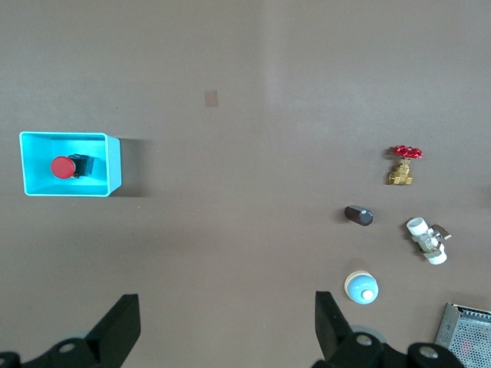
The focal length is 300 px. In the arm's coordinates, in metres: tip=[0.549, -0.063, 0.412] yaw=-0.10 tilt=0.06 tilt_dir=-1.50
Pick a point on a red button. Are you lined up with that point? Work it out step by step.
Red button: pixel (64, 168)
Spot straight below the gripper: (240, 186)
Offset right in the image: about -0.290 m
Offset up in the image: about 0.050 m
Image right, in the arm's axes = (cos(yaw), sin(yaw)) = (cos(-0.10), sin(-0.10)) = (0.995, -0.100)
Image up, in the arm's axes = (-sin(yaw), cos(yaw)) = (0.100, 0.995)
Move = offset right * image right + offset up * image up = -0.290 * (0.995, -0.100) + 0.050 * (0.100, 0.995) = (-0.284, 0.079) m
Target = tip + move = (0.549, -0.063) + (-0.284, 0.079) = (0.265, 0.016) m
Distance to move = sqrt((-0.284)^2 + 0.079^2) = 0.295 m
Lined up (within 0.02 m)? 0.295 >= 0.02, so no
